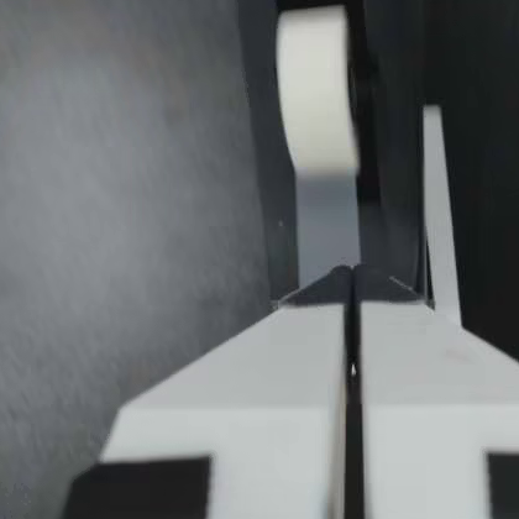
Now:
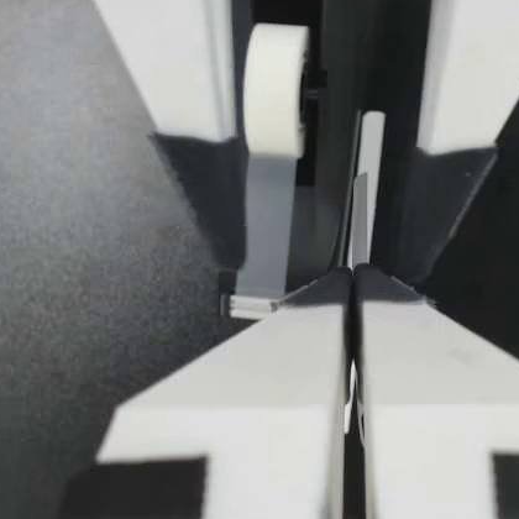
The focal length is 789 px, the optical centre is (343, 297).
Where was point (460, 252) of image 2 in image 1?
out of view
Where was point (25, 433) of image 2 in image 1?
out of view
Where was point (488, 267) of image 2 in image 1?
out of view
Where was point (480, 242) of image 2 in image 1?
out of view
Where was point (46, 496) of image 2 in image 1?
out of view
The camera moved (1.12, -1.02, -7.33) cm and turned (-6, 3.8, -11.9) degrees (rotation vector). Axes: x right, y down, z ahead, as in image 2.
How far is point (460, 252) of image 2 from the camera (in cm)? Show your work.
In image 1: out of view, so can't triangulate
Estimated depth ~ 36.1 cm
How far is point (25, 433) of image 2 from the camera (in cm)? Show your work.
In image 1: out of view, so can't triangulate
Estimated depth ~ 38.2 cm
